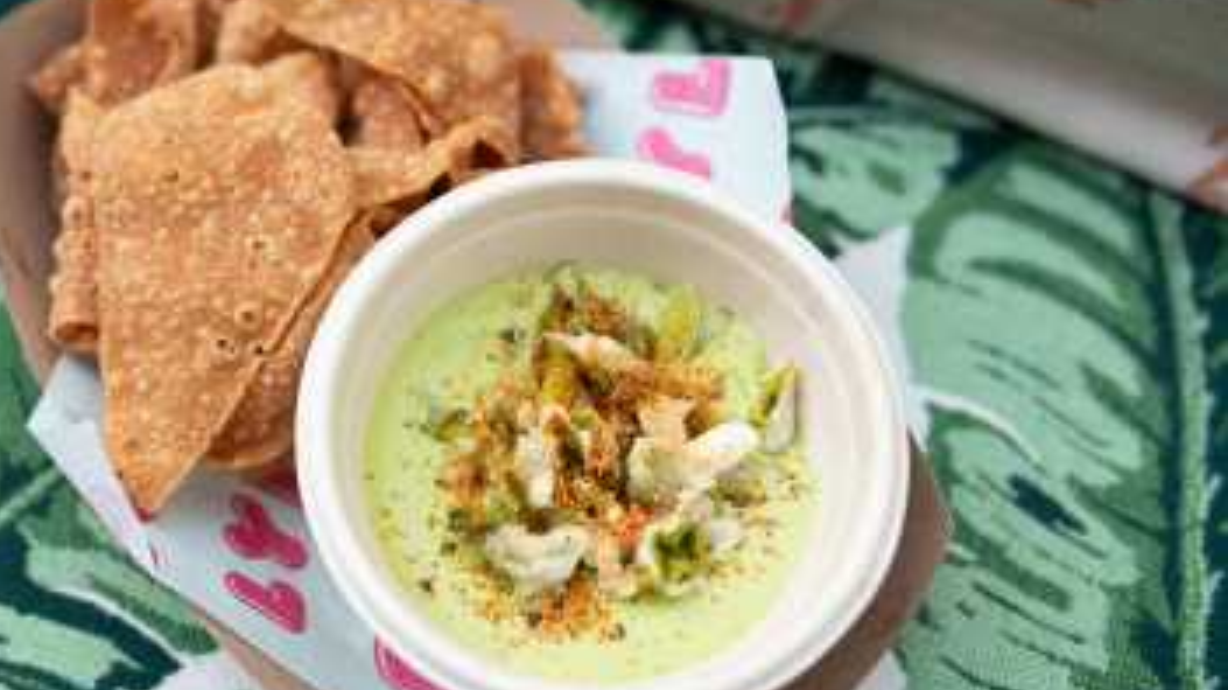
Of the food presentation tray and the creamy green soup, nearest the camera position is the creamy green soup.
The camera sees the tortilla chip at (208,253) at a depth of 49.0 cm.
From the lens, the point at (579,204) is about 48.9 cm away.
Along the camera's viewing axis, the point at (1005,232) is 57.9 cm out.
As the crow flies, the creamy green soup at (582,481) to the food presentation tray at (554,19) is 12.1 cm.
The estimated distance from the point at (579,204) to the tortilla chip at (208,253) is 7.4 cm.
Measured point to point, the point at (1005,232) and the point at (565,113) are 12.3 cm apart.
